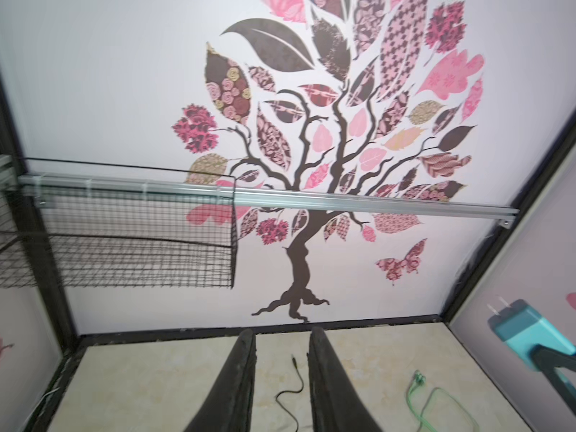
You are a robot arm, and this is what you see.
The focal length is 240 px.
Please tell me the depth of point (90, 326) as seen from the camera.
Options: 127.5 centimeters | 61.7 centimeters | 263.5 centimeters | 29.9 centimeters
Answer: 61.7 centimeters
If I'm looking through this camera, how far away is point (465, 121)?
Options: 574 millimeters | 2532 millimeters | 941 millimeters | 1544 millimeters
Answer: 574 millimeters
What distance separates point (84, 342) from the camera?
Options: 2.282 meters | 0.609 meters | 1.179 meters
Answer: 0.609 meters
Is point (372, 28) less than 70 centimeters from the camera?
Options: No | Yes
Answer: Yes
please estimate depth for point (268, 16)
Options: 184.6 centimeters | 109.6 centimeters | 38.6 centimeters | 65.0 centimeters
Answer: 38.6 centimeters
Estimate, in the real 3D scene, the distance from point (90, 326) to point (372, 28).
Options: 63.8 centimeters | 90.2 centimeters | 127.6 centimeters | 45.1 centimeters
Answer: 90.2 centimeters
